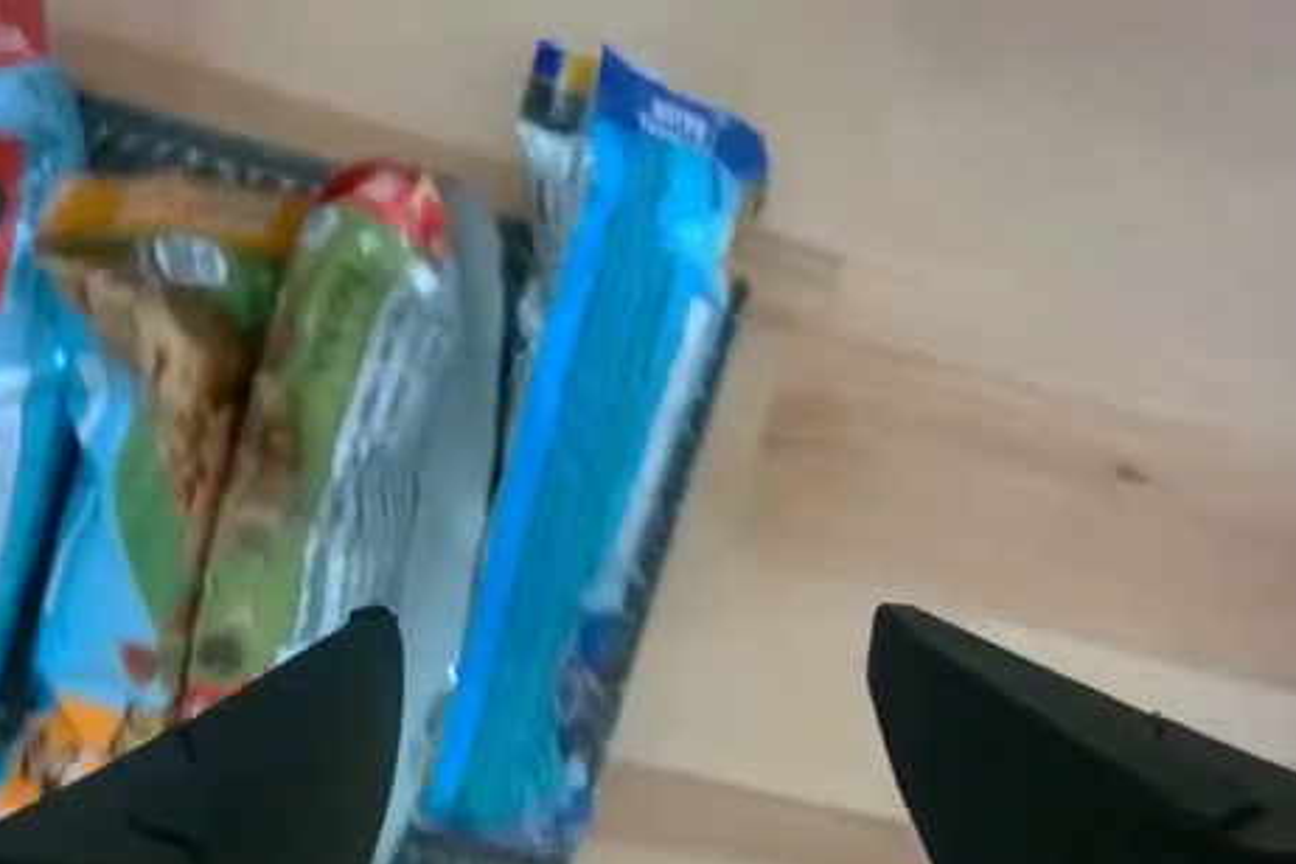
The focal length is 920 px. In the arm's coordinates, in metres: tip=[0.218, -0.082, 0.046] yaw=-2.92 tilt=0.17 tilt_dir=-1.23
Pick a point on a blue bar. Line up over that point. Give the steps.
Blue bar: pixel (607, 422)
Going straight down, the gripper lands at: (642, 565)
Offset right in the image ≈ -0.006 m
Offset up in the image ≈ 0.024 m
Image right, in the arm's axes = (cos(yaw), sin(yaw)) = (cos(-2.92), sin(-2.92)) = (-0.976, -0.220)
Image up, in the arm's axes = (-sin(yaw), cos(yaw)) = (0.220, -0.976)
Move = offset right · image right + offset up · image up = -0.006 · (-0.976, -0.220) + 0.024 · (0.220, -0.976) = (0.011, -0.022) m
New position = tip + move = (0.218, -0.082) + (0.011, -0.022) = (0.229, -0.104) m
Length of the move = √(0.011² + (-0.022)²) = 0.025 m
Lined up before the move (within 0.02 m)? 0.025 ≥ 0.02, so no
